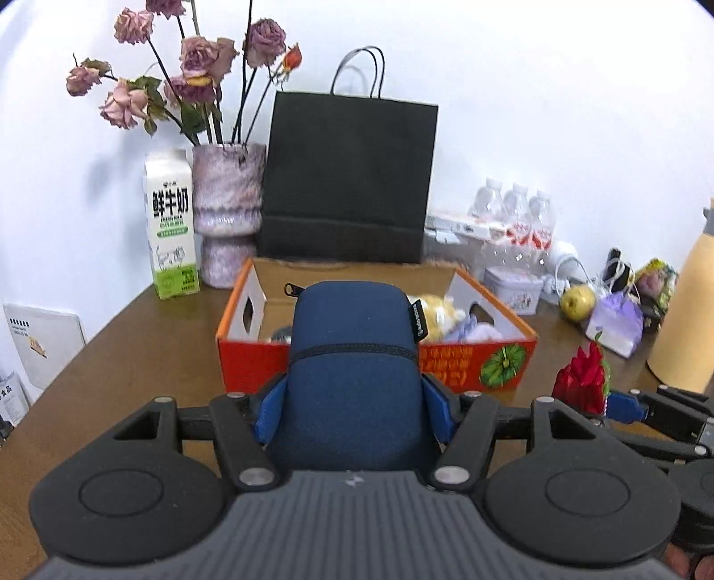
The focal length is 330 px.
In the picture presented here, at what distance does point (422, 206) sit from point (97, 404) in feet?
1.676

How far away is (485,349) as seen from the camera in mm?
318

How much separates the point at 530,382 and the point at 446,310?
0.153 metres

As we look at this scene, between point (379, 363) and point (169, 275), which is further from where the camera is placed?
point (169, 275)

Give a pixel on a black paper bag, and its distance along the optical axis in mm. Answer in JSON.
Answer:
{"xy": [348, 178], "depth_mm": 487}

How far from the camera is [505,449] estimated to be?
0.859 feet

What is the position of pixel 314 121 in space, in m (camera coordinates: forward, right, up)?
(0.452, -0.062, 0.266)

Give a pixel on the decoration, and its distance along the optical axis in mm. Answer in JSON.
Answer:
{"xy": [583, 379], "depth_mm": 148}

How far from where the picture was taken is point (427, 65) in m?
0.506

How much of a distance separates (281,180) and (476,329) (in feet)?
1.157

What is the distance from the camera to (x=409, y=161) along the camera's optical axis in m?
0.473

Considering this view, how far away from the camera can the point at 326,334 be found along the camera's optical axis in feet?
0.501

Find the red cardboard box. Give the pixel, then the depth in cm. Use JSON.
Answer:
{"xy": [469, 362], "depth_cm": 32.1}

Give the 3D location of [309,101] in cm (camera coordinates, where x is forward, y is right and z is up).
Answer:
(44.1, -7.1, 29.8)

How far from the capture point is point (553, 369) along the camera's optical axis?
39.8 centimetres

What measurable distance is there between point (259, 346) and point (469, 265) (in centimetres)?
41.6

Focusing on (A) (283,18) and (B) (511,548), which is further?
(A) (283,18)

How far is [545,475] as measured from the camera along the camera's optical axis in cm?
5.3

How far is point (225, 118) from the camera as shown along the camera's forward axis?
53.1 centimetres

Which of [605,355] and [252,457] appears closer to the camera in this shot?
[252,457]

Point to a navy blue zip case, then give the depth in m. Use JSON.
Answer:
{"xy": [355, 348], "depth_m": 0.145}

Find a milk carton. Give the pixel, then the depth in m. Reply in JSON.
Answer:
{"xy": [172, 222], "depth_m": 0.450}

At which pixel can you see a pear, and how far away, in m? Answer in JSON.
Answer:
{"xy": [578, 300], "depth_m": 0.520}
